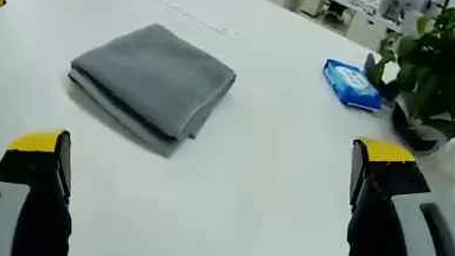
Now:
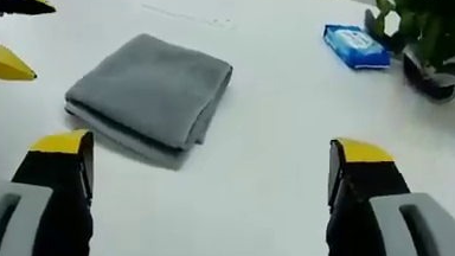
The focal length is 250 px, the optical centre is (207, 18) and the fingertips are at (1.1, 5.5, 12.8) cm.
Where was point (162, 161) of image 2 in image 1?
[156, 147]
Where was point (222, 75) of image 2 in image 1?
[225, 80]
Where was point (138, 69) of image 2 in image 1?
[147, 55]
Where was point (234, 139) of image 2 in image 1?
[225, 141]
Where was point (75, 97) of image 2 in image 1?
[81, 66]
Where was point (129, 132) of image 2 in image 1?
[129, 111]
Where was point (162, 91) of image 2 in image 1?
[167, 81]
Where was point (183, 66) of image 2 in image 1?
[190, 63]
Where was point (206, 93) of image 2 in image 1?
[208, 93]
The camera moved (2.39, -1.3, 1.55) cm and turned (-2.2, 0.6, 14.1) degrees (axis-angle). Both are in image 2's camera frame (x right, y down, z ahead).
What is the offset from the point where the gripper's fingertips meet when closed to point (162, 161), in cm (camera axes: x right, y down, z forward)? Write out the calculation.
Same point in image 1: (156, 147)
Lens distortion: too large to triangulate
Depth by eye: about 24.4 cm
Right of the camera: about -5.0 cm
Down from the camera: about 16.1 cm
Offset = (right, down, depth) - fingertips = (-5.0, 16.1, 24.4) - (1.1, 5.5, 12.8) = (-6.1, 10.6, 11.6) cm
Is that point where the fingertips would close? no
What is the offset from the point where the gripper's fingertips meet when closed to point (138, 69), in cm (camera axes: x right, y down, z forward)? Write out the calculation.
Same point in image 1: (147, 55)
Lens distortion: too large to triangulate
Depth by eye: about 35.6 cm
Right of the camera: about -10.2 cm
Down from the camera: about 7.6 cm
Offset = (right, down, depth) - fingertips = (-10.2, 7.6, 35.6) - (1.1, 5.5, 12.8) = (-11.3, 2.1, 22.8) cm
Is that point where the fingertips would close? no
